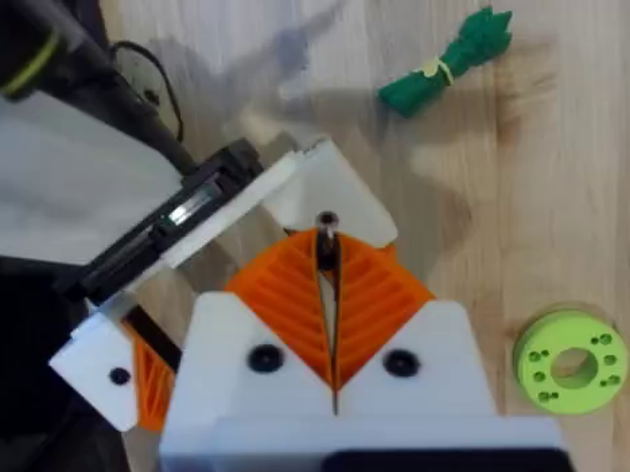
Side to side, the width of the green disc seen at x=567, y=330 is about 8.7 cm.
From the viewpoint of this photo, the green disc seen at x=567, y=330 is 39.5 cm away.
